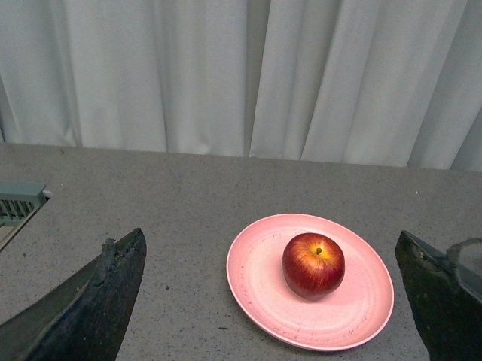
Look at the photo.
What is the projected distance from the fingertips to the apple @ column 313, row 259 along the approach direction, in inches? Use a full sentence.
The gripper's remaining advance to be level with the apple @ column 313, row 259 is 7.7 in.

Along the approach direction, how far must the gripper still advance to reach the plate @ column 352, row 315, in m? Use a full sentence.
Ignoring sideways offset, the plate @ column 352, row 315 is ahead of the fingertips along the gripper's axis by 0.169 m.

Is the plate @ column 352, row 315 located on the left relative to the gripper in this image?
Nope.

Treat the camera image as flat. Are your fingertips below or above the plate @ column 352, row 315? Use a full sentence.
The fingertips appear above the plate @ column 352, row 315 in the camera image.

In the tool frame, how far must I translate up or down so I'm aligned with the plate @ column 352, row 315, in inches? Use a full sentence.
The up/down offset of the plate @ column 352, row 315 from the tool axis, in the tool frame, is 10.6 in down.

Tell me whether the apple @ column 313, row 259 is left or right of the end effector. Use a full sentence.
With the gripper as reference, the apple @ column 313, row 259 sits to the right.

